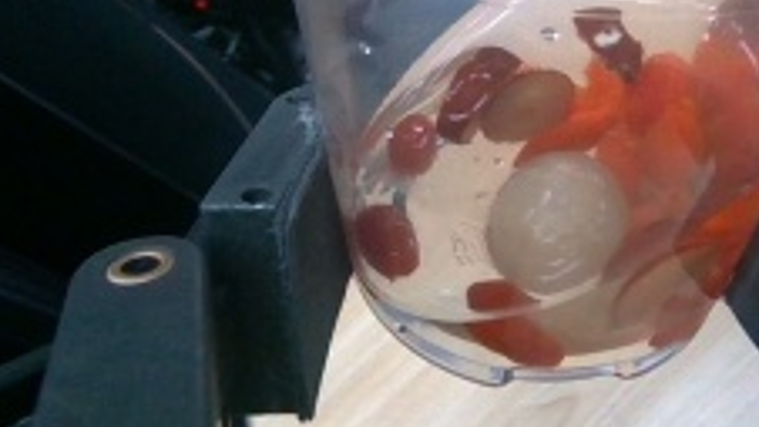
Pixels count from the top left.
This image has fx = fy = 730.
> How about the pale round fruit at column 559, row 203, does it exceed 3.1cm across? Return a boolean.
False
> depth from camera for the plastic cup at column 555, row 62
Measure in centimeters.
6.9cm
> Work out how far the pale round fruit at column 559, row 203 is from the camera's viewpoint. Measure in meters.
0.076m
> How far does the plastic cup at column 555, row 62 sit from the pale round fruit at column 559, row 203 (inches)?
0.6in
